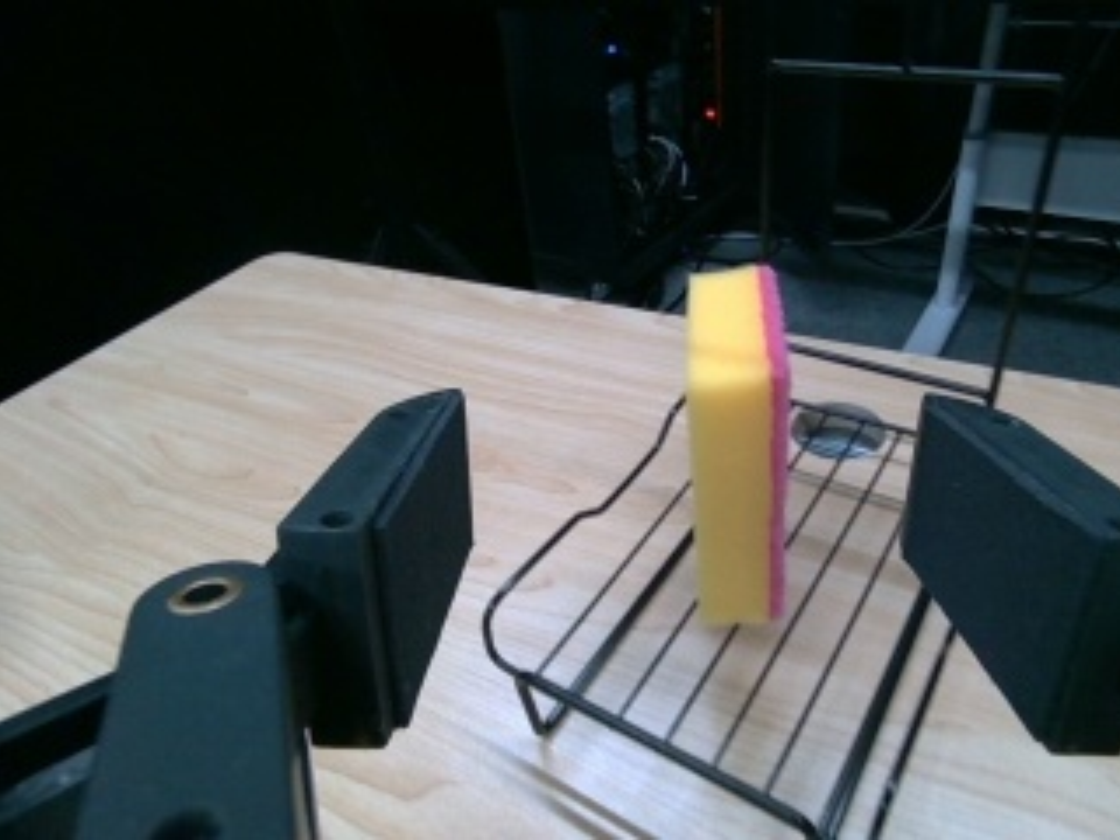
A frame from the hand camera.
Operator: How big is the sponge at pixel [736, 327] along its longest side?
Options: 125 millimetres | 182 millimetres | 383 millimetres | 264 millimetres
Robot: 125 millimetres
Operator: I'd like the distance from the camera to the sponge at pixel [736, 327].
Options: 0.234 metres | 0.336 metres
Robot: 0.234 metres
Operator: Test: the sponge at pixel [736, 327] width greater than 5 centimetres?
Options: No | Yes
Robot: No
